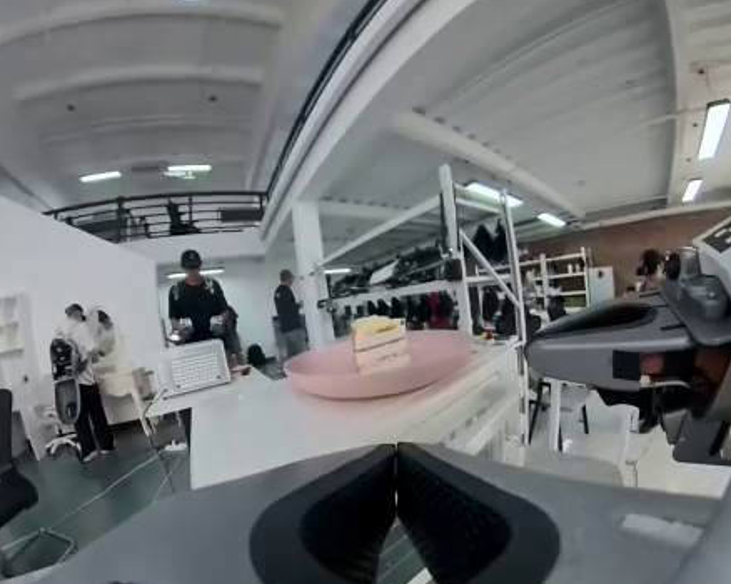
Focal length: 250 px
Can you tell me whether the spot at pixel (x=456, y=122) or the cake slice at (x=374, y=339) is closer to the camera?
Going with the cake slice at (x=374, y=339).
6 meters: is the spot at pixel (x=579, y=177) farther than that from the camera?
no
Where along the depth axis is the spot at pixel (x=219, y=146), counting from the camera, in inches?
The camera is 206.6 inches from the spot at pixel (x=219, y=146).
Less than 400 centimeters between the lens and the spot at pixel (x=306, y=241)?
yes
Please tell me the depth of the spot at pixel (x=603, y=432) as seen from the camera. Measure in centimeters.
About 141.1 centimeters.
